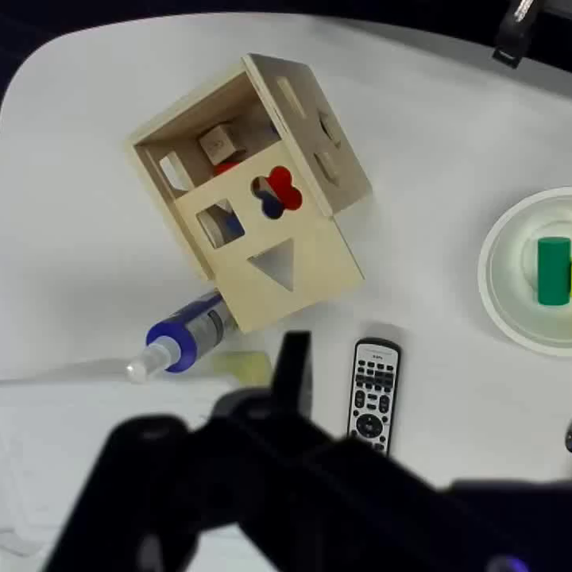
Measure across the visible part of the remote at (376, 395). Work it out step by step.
Actual size ≈ 4.8 cm
Edges: (351, 392), (395, 398)
Apparent size = √((395 - 351)² + (398 - 392)²) = 44 px
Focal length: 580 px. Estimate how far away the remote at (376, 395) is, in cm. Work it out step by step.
Distance = focal length · actual size / apparent size = 580 · 4.8 / 44 = 63.3 cm
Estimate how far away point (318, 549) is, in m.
0.098
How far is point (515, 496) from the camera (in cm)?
9.4
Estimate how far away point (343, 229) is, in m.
0.618
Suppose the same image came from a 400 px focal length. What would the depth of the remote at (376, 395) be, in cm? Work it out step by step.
Distance = focal length · actual size / apparent size = 400 · 4.8 / 44 = 43.6 cm
